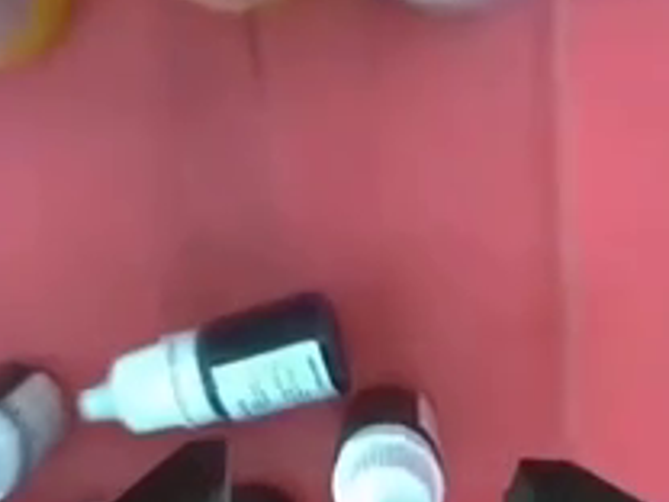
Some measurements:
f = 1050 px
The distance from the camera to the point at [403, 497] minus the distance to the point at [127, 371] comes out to -1 in.
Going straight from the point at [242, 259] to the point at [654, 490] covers 4 in.
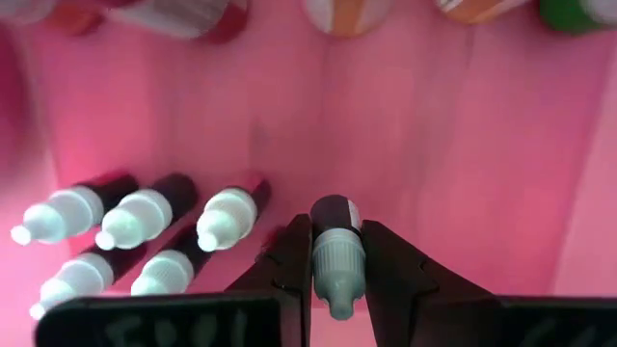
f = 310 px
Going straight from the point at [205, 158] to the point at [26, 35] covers 4 in.
